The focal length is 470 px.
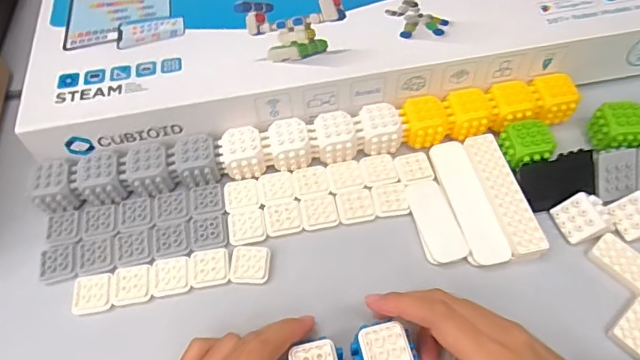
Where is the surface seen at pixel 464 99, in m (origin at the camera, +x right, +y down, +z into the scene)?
(0.118, -0.066, 0.387)

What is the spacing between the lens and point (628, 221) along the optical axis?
347 mm

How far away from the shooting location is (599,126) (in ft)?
1.235

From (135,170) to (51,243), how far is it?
8.4cm

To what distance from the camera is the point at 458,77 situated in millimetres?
387

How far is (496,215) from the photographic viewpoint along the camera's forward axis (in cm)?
35.0

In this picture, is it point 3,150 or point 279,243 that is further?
point 3,150

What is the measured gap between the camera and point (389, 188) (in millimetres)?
372

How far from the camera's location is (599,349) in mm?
310

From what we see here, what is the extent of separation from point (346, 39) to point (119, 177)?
0.697ft

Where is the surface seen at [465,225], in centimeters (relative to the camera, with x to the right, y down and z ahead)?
(10.8, 3.4, 35.0)

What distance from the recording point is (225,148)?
0.369 meters

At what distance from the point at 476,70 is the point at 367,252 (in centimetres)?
17.3

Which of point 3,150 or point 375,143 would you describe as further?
point 3,150

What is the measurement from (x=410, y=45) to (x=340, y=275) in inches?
7.64

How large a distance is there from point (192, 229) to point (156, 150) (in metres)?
0.069

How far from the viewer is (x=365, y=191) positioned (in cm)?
37.2

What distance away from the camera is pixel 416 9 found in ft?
1.343

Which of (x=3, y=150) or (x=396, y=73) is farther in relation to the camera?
(x=3, y=150)

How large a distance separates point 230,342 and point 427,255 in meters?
0.152

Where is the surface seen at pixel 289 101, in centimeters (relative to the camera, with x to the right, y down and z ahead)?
(-2.4, -6.3, 37.7)
